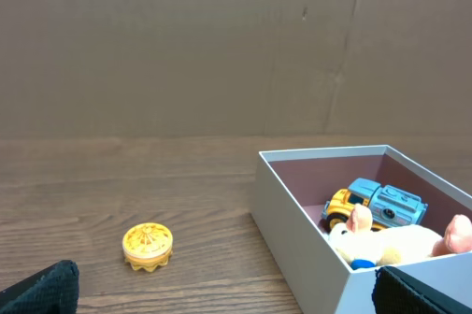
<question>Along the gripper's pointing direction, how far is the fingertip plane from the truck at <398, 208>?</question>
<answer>20.7 cm</answer>
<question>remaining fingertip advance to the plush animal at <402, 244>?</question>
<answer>15.7 cm</answer>
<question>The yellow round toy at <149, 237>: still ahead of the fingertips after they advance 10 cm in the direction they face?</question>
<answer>yes</answer>
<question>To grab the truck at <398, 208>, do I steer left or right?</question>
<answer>right</answer>
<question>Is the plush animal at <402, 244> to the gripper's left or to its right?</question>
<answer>right</answer>
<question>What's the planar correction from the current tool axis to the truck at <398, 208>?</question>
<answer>18.6 cm to the right, 11.1 cm down</answer>
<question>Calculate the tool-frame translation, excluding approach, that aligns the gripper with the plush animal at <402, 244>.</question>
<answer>16.7 cm to the right, 11.9 cm down</answer>
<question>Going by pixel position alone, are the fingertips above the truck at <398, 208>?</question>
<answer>no</answer>
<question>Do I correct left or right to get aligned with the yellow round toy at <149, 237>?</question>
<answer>left</answer>
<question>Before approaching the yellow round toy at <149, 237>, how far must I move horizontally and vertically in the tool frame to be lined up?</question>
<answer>8.2 cm to the left, 13.2 cm down</answer>
